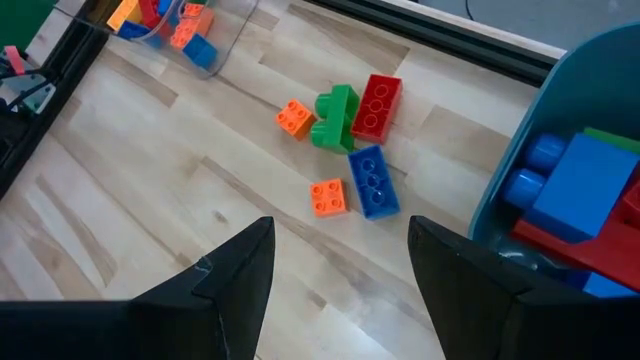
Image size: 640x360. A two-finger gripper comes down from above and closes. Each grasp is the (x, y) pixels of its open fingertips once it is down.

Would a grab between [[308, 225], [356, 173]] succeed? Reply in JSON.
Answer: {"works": false, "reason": "blocked"}

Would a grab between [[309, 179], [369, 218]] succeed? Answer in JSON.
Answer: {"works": false, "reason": "blocked"}

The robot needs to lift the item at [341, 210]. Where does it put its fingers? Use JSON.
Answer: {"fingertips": [[323, 171], [341, 229]]}

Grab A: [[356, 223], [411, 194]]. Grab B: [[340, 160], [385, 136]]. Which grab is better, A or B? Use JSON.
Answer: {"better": "A", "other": "slips"}

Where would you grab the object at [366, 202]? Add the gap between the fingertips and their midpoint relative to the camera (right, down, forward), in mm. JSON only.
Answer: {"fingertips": [[352, 192], [400, 180]], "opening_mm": 47, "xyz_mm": [55, 9, 315]}

